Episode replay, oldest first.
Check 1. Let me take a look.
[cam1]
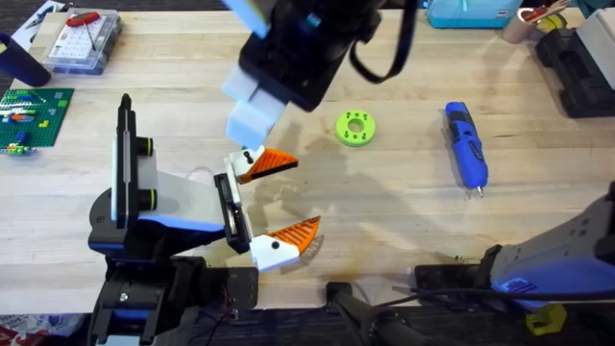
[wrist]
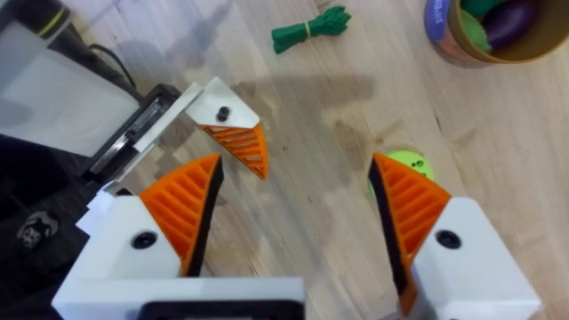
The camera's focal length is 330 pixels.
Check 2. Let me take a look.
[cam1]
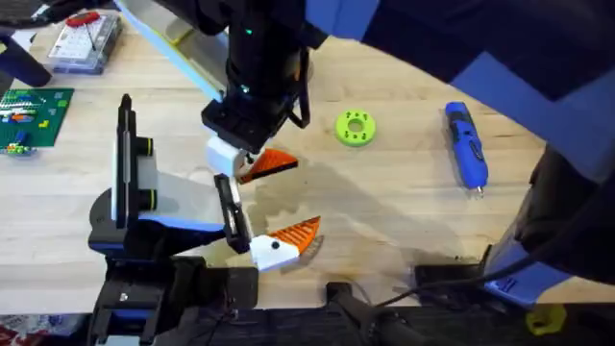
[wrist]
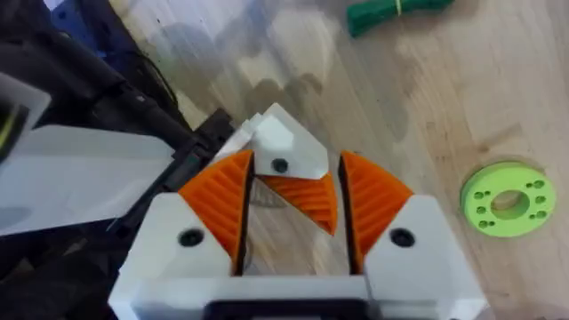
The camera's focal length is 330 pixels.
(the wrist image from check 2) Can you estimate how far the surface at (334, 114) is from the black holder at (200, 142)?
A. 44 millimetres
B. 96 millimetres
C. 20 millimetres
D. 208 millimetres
D

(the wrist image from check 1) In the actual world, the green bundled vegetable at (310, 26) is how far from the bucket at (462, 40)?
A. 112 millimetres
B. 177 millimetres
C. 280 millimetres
B

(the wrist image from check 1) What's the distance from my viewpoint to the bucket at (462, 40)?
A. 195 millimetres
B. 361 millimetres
B

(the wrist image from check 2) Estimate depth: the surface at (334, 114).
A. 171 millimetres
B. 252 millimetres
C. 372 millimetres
C

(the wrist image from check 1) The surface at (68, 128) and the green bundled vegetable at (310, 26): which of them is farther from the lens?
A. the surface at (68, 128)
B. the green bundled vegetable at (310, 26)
B

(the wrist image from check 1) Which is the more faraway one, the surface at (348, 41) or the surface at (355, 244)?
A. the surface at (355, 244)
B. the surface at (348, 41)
A

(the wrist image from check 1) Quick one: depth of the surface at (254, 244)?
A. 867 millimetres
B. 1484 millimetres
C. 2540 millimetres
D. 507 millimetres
D

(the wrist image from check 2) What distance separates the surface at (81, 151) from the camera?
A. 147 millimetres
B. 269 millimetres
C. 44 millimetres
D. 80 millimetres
A

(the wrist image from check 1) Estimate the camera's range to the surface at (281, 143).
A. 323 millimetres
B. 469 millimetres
B

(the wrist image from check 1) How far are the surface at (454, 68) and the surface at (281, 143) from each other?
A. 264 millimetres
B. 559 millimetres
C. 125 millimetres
A

